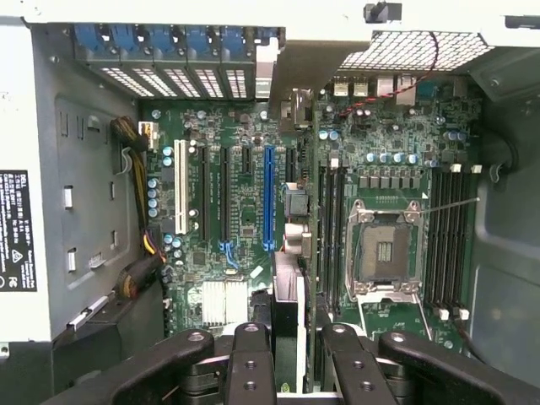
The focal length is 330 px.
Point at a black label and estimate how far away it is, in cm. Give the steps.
Position in the image: (18, 266)
Edge pixels: (18, 170), (18, 291)
Size in pixels = 291 − 170 = 121 px
Physical size ≈ 6.4 cm
Depth = focal length × physical size ÷ size in pixels = 330 × 6.4 ÷ 121 = 17.5 cm
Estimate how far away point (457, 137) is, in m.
0.316
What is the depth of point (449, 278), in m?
0.331
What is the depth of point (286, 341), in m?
0.120
